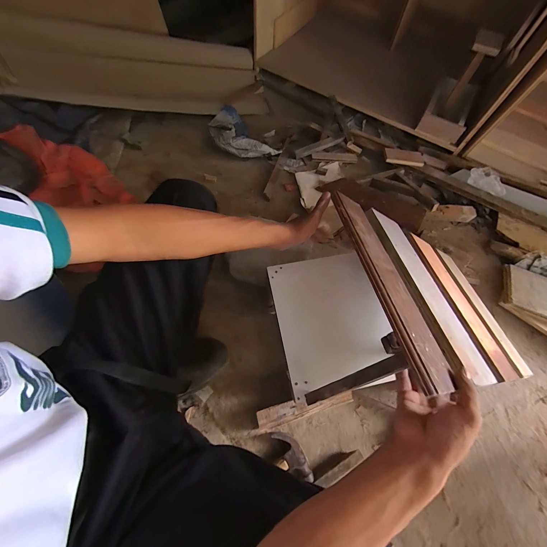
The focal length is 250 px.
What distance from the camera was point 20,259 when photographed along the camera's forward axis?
0.675 feet

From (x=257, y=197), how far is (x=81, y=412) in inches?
29.80

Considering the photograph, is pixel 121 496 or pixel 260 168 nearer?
pixel 121 496

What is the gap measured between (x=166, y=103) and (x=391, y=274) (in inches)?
39.91

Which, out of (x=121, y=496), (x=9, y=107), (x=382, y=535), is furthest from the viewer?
(x=9, y=107)

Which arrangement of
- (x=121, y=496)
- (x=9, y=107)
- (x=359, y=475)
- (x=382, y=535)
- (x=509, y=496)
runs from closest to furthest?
(x=382, y=535), (x=359, y=475), (x=121, y=496), (x=509, y=496), (x=9, y=107)

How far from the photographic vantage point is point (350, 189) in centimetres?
89.7

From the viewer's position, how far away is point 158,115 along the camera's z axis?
0.950 meters

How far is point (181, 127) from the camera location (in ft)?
3.194

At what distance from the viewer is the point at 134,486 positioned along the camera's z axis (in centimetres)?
34.2

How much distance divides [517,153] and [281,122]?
0.935 m

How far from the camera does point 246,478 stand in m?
0.370

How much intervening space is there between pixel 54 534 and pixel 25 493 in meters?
0.086

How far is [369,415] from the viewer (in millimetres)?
625

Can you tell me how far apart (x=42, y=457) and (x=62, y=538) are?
11.9 centimetres

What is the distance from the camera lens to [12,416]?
0.767ft

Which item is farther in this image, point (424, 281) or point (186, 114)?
point (186, 114)

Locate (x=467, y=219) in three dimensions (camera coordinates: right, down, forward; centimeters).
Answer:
(66.6, -18.7, 85.2)

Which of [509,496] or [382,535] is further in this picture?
[509,496]

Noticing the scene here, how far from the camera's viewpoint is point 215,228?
0.367 m

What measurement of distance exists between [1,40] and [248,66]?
0.821 meters

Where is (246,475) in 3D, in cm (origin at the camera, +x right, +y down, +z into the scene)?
(-4.1, 30.3, 37.4)

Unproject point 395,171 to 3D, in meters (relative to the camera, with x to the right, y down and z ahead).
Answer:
(0.453, -0.381, 0.924)
